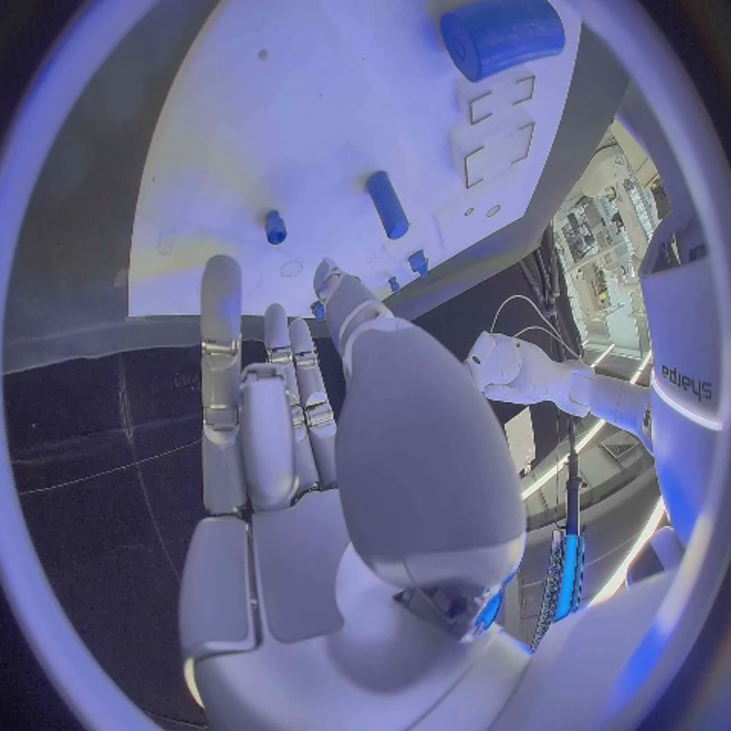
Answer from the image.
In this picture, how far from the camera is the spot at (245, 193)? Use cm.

10.1

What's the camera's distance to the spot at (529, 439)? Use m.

0.985

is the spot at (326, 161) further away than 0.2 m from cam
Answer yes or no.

no

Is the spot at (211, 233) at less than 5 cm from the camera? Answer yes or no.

no

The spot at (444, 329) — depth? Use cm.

77.7

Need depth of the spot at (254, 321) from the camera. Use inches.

10.5

